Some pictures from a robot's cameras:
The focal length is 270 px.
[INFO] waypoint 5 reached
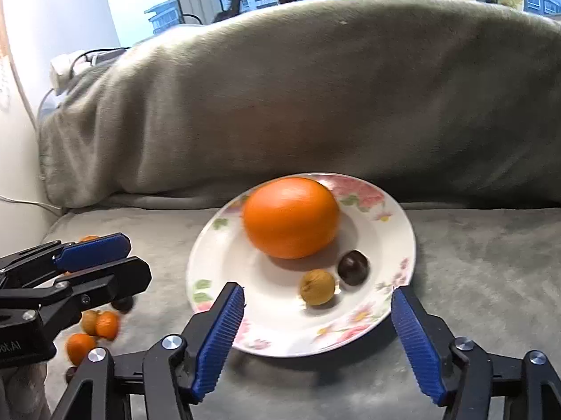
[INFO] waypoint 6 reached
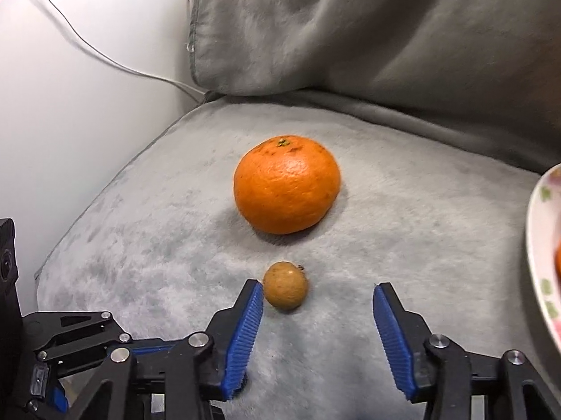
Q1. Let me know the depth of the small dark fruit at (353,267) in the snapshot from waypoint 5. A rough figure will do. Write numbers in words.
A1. One hundred ninety-four millimetres.

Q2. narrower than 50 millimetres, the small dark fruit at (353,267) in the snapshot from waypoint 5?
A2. Yep.

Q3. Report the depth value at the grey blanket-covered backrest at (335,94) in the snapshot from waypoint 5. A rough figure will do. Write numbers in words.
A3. Two hundred one millimetres.

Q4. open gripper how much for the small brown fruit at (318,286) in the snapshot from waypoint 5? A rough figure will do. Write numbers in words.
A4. Twenty-six millimetres.

